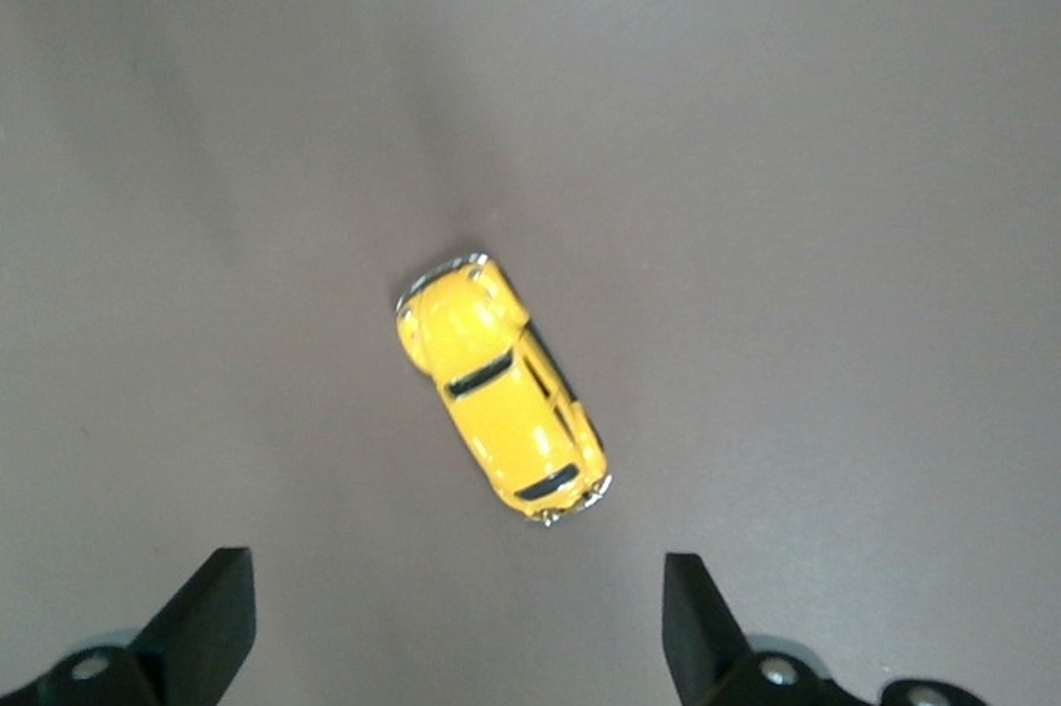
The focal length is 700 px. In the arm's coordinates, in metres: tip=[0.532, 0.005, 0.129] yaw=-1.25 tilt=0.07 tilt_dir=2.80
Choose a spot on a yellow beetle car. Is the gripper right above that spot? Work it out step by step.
Yellow beetle car: at (506, 390)
Spot straight below the gripper: (490, 435)
Offset right in the image ~ 0.007 m
Offset up in the image ~ 0.017 m
Image right, in the arm's axes = (cos(yaw), sin(yaw)) = (cos(-1.25), sin(-1.25)) = (0.315, -0.949)
Image up, in the arm's axes = (-sin(yaw), cos(yaw)) = (0.949, 0.315)
Move = offset right * image right + offset up * image up = 0.007 * (0.315, -0.949) + 0.017 * (0.949, 0.315) = (0.018, -0.001) m
Goal = tip + move = (0.532, 0.005) + (0.018, -0.001) = (0.550, 0.004) m
Distance to move = sqrt(0.018**2 + (-0.001)**2) = 0.018 m
Lined up (within 0.02 m)? 0.018 < 0.02, so yes
